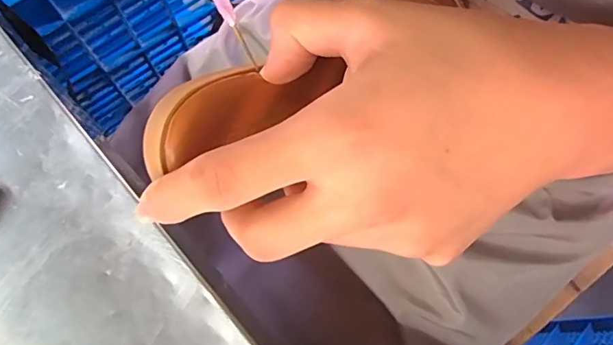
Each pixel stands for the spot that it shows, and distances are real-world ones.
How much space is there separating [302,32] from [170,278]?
16.5 cm

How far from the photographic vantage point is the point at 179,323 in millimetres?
257

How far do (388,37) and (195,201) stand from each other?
0.286 feet

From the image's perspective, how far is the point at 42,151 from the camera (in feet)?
0.965

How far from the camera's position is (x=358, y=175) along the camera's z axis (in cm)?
14.6

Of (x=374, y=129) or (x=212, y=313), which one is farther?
(x=212, y=313)

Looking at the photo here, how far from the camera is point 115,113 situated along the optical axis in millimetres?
700

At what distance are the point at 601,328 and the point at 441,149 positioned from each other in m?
0.686

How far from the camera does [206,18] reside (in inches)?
26.46

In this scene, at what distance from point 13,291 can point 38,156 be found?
0.081 meters

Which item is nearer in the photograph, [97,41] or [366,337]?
[366,337]

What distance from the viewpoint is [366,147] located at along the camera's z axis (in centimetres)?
14.4

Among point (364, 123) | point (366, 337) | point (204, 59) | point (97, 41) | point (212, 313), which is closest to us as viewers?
point (364, 123)

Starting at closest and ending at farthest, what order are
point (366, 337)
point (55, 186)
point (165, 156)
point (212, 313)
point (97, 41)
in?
point (165, 156) < point (212, 313) < point (55, 186) < point (366, 337) < point (97, 41)

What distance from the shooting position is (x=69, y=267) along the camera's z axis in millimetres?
270

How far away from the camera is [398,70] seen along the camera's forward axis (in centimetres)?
14.8

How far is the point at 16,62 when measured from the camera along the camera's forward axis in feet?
1.042

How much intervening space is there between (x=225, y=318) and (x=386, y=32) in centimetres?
17.7

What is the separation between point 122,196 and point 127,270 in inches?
1.74

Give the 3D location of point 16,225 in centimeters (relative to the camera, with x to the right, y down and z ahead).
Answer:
(-17.2, 3.1, 28.0)

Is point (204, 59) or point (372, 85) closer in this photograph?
point (372, 85)

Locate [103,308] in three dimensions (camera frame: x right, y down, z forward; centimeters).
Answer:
(-11.1, 7.4, 26.2)

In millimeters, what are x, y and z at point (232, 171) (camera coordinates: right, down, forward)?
(-24, -1, 152)
